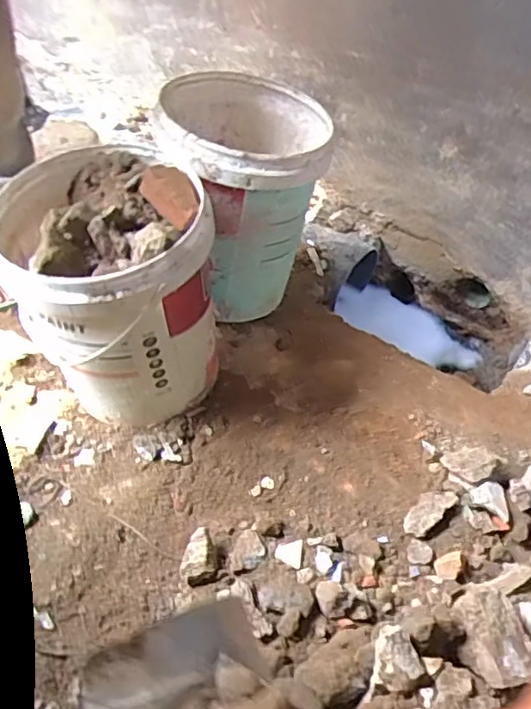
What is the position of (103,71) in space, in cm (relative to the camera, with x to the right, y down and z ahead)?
(-45.1, -78.5, 173.0)

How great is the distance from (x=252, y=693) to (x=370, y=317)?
97.1 centimetres

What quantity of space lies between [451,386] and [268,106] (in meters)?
0.61

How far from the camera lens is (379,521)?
92.7 centimetres

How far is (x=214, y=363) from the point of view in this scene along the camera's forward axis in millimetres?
1056

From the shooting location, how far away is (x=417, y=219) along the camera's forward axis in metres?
1.32

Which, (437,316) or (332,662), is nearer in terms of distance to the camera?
(332,662)

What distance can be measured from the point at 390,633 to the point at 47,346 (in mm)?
612

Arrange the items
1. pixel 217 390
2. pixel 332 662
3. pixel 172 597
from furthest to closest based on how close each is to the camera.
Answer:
1. pixel 217 390
2. pixel 172 597
3. pixel 332 662

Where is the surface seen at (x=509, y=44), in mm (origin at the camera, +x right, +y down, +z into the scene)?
(391, -496, 985)

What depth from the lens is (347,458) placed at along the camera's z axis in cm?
100.8

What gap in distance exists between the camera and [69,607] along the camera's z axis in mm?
868

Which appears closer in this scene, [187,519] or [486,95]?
[187,519]

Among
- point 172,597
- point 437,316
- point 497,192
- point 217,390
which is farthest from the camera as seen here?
point 437,316

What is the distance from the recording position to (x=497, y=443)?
3.408 ft

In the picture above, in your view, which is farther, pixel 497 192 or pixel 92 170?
pixel 497 192

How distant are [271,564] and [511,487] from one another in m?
0.40

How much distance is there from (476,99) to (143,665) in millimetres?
1046

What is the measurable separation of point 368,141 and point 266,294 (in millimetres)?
407

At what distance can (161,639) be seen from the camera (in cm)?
63.7

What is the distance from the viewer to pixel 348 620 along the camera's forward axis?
0.80 meters

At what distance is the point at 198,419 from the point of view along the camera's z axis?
40.37 inches

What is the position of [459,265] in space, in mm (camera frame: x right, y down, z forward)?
(423, -193, 1308)
